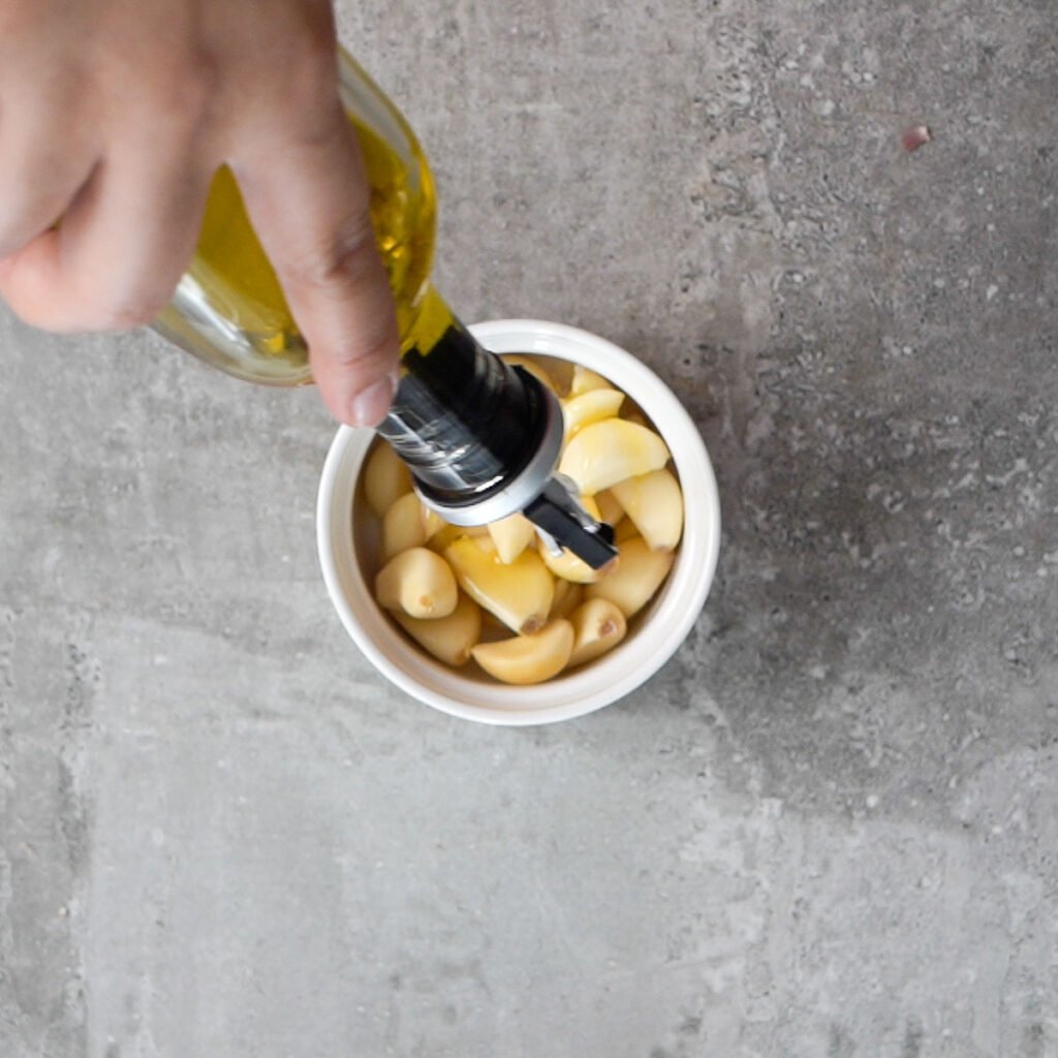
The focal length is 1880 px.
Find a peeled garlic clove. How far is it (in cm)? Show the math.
Location: (612, 454)
Opposite edges: (559, 467), (663, 442)
Size in the image = sqrt((663 - 559)^2 + (467 - 442)^2) = 107 px
True size ≈ 2.4 cm
Depth = focal length * true size / size in the image = 1880 * 2.4 / 107 = 42.2 cm
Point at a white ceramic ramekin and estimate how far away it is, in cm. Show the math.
Location: (596, 675)
Opposite edges: (358, 644), (707, 459)
Size in the image = sqrt((707 - 358)^2 + (644 - 459)^2) = 395 px
True size ≈ 8.9 cm
Depth = focal length * true size / size in the image = 1880 * 8.9 / 395 = 42.4 cm
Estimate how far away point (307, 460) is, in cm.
47.3
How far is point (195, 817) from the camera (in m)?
0.479
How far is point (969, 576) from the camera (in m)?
0.467
